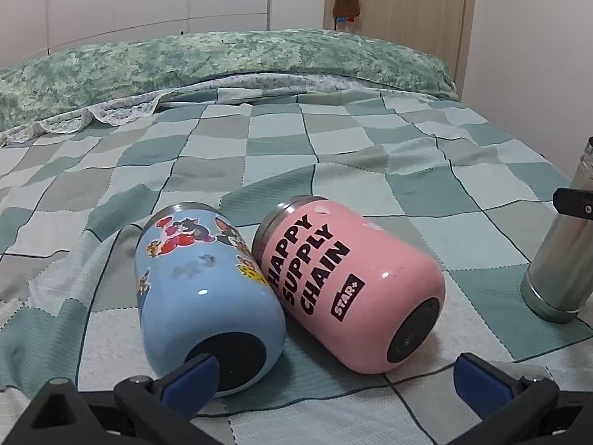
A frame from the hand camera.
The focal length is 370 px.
Input: If the pink cup at (348, 282) were nudged slightly leftward in the image, would it get farther sideways from the blue cup at (205, 292)?
Output: no
Input: If the blue cup at (205, 292) and the pink cup at (348, 282) got mixed up and traded places, where would the blue cup at (205, 292) sit relative to the pink cup at (348, 282) afterward, left or right?
Output: right
